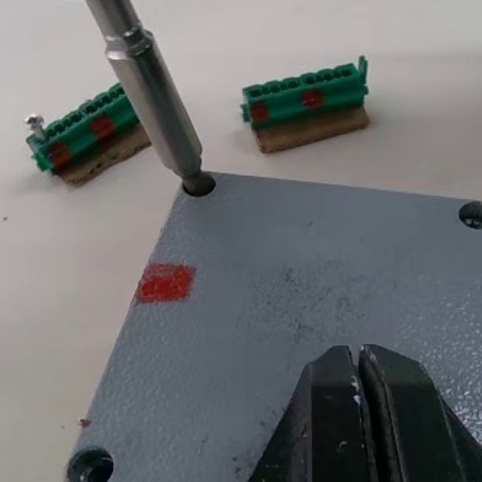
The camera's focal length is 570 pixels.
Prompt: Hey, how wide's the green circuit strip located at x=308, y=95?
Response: About 1.4cm across.

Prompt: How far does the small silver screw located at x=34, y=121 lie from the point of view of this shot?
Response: Roughly 18.4cm from the viewpoint.

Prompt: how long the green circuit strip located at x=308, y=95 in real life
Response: Roughly 4.6cm.

